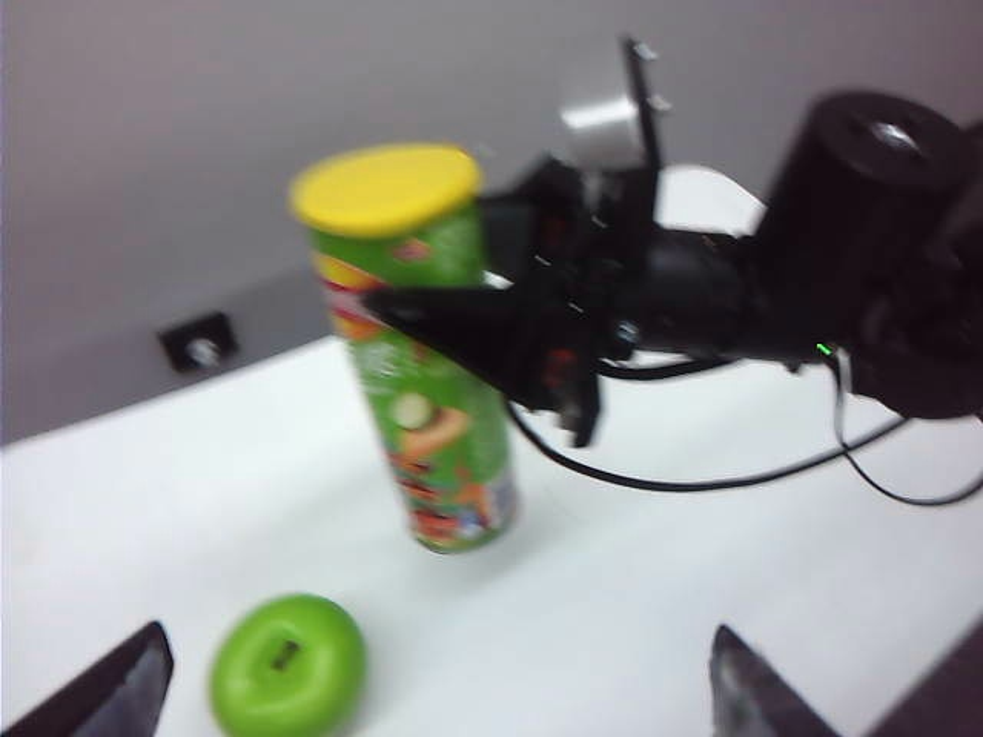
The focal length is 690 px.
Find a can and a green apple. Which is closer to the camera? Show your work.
Can: at (387, 211), depth ≈ 25.4 cm
Green apple: at (287, 671), depth ≈ 34.9 cm
Depths: 25.4 < 34.9
Closer to the camera: can
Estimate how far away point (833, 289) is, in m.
0.267
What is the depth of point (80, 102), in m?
0.650
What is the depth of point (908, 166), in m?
0.236
